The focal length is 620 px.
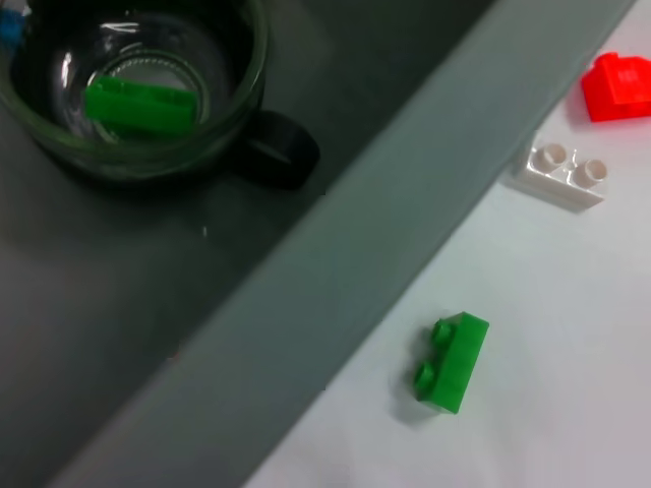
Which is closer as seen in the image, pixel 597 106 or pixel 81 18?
pixel 81 18

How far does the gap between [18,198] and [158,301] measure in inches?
2.21

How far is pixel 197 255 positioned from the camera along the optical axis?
0.205 meters

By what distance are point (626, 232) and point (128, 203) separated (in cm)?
18.0

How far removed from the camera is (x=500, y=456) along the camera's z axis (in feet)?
0.680

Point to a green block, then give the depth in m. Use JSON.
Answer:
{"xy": [140, 105], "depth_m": 0.190}

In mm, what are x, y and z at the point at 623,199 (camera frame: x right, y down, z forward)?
(115, -18, 236)

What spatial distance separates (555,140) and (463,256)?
61mm

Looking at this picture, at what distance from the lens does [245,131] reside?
178 millimetres

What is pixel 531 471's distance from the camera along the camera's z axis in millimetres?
207

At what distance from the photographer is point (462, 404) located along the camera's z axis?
21.0 centimetres

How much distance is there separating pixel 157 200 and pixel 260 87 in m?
0.058

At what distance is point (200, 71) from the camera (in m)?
0.214

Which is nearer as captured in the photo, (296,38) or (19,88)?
(19,88)

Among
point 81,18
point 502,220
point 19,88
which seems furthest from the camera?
point 502,220

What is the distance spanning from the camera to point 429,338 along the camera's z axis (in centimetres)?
21.4

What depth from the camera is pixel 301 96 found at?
223 mm

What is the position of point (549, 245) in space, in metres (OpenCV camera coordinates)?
(0.084, -0.001, 0.228)
